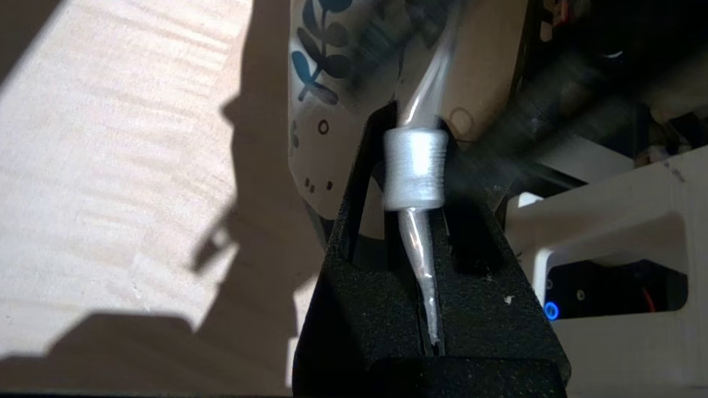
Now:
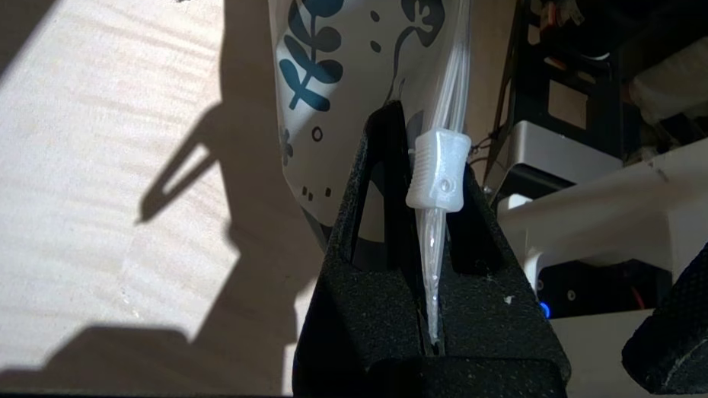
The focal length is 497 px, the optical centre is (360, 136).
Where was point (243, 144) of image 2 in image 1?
[254, 138]
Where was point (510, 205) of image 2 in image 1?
[520, 203]
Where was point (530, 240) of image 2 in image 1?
[540, 239]
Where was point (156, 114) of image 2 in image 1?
[168, 107]
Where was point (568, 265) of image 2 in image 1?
[578, 265]
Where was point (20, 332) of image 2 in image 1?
[32, 326]
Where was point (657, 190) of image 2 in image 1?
[673, 191]
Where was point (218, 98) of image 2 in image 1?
[235, 92]
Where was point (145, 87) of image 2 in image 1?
[158, 80]
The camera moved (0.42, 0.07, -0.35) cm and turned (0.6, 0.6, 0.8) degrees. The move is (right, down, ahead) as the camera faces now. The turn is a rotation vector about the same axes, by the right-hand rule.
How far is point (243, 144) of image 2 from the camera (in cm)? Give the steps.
Same point in image 1: (254, 138)
Lens distortion: small
Corrected for the turn = (254, 138) rotated by (-0.6, -0.6, -0.8) degrees = (249, 145)
Parallax in x = 249 - 243 = 6 px, too small to triangulate
Depth by eye ≈ 24.9 cm
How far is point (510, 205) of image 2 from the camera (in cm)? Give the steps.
Same point in image 1: (520, 203)
Lens distortion: small
Corrected for the turn = (520, 203) rotated by (-0.6, -0.6, -0.8) degrees = (515, 206)
Parallax in x = 515 - 510 = 5 px, too small to triangulate
Depth by eye ≈ 49.2 cm
